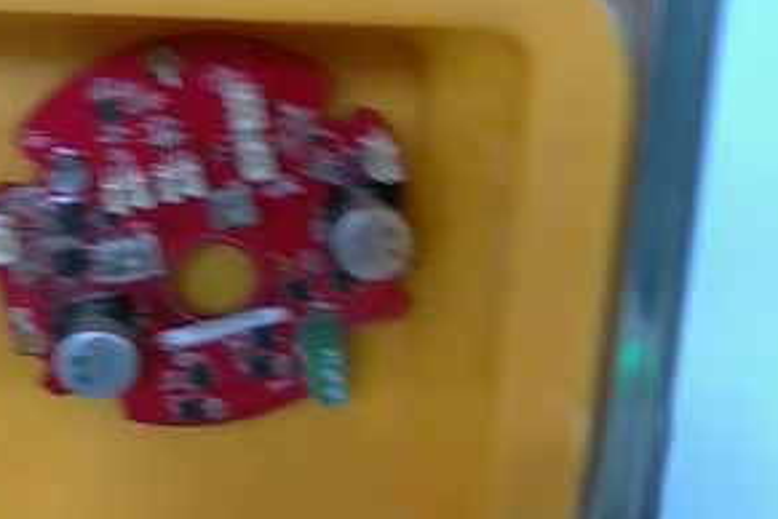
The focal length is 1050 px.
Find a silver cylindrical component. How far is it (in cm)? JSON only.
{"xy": [94, 354], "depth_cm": 21.7}
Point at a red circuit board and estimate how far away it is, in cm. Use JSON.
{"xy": [129, 169], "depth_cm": 21.7}
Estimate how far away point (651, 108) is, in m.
0.243
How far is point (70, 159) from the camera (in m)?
0.215
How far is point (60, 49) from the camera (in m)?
0.221
